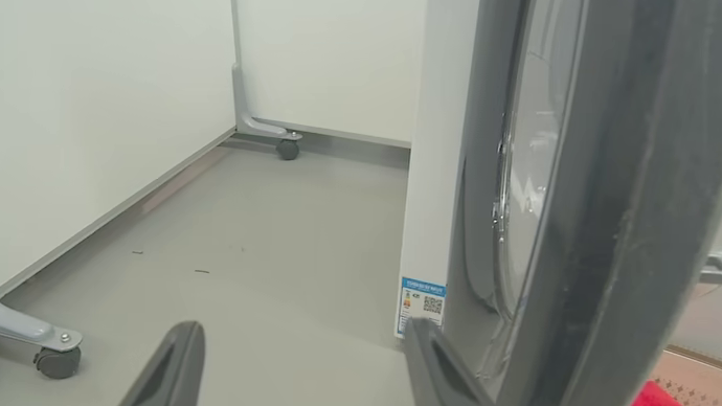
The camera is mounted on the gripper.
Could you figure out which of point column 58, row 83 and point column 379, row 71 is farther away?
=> Point column 379, row 71
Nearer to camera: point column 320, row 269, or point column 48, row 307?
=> Point column 48, row 307
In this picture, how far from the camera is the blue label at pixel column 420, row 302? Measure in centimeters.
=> 70.5 centimeters
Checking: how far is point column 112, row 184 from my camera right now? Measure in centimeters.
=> 93.3 centimeters
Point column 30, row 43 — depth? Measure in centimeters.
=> 73.4 centimeters
